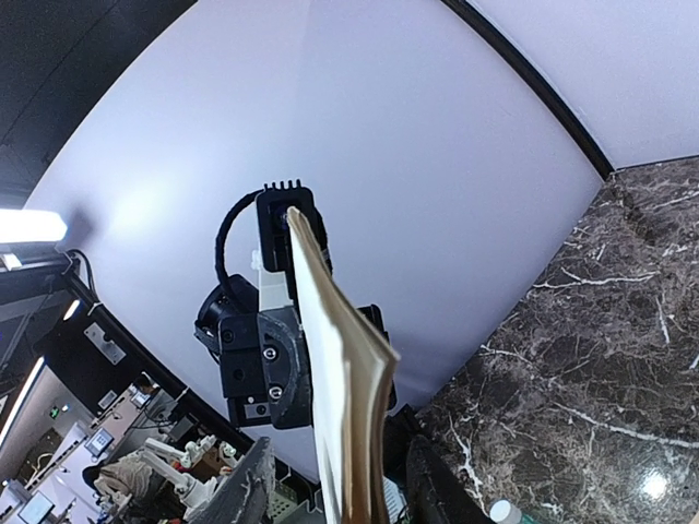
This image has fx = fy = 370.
(1) Which is further into the scene, the spot at pixel column 362, row 138 or the spot at pixel column 572, row 357?
A: the spot at pixel column 362, row 138
B: the spot at pixel column 572, row 357
Solution: A
(2) The spot at pixel column 162, row 496 is further than the spot at pixel column 274, row 265 by how much?
A: 159 centimeters
B: 229 centimeters
Solution: B
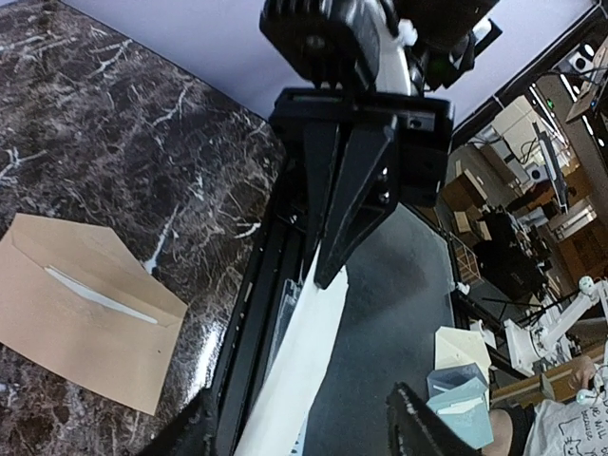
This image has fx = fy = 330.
(3) Which is further into the scene, the spot at pixel column 89, row 403 or the spot at pixel column 243, row 123?
A: the spot at pixel column 89, row 403
B: the spot at pixel column 243, row 123
Solution: B
(4) The spot at pixel column 134, row 214 is further than the spot at pixel column 388, row 170 by how much?
A: 12 centimeters
B: 8 centimeters
C: 20 centimeters
D: 33 centimeters
Solution: C
